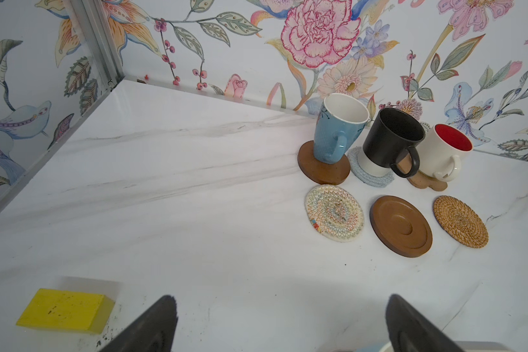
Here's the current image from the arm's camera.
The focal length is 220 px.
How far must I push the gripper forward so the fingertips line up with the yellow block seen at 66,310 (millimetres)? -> Around 71 millimetres forward.
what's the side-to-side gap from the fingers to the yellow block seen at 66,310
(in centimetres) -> From here, 20.3 centimetres left.
